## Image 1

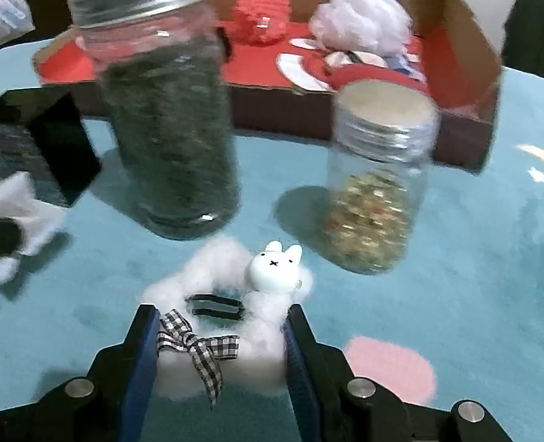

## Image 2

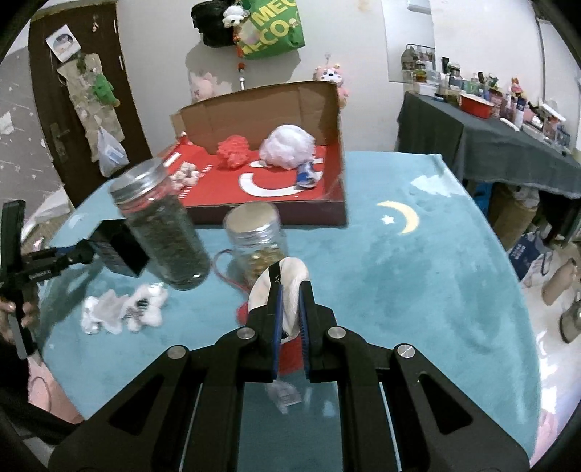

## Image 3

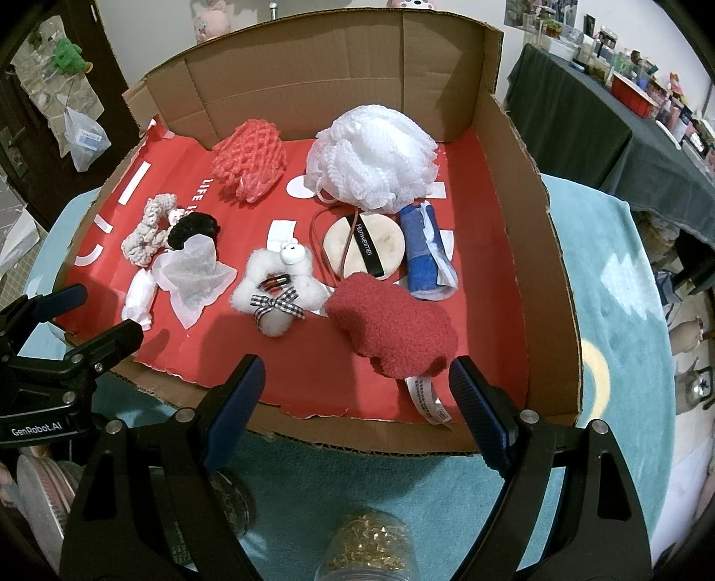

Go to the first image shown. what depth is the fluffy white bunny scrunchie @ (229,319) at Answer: 12.1 centimetres.
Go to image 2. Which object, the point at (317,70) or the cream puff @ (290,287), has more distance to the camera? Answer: The point at (317,70) sits farther back.
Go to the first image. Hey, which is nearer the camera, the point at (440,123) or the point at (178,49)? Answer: The closer one is the point at (178,49).
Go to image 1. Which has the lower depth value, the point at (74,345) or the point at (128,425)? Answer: Pretty sure it's the point at (128,425).
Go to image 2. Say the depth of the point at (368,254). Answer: The point at (368,254) sits about 21.6 centimetres away.
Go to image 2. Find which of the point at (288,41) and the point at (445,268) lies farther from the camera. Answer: The point at (288,41) sits farther back.
